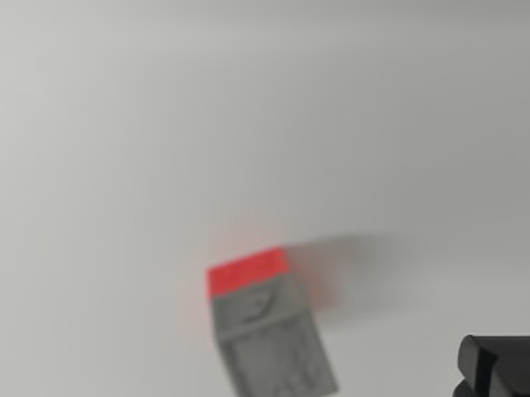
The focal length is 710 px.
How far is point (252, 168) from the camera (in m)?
0.472
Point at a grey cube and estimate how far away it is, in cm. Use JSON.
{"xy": [279, 359], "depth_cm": 38.8}
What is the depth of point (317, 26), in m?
0.452
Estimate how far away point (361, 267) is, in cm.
48.7
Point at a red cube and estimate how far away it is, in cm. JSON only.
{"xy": [250, 276], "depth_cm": 45.6}
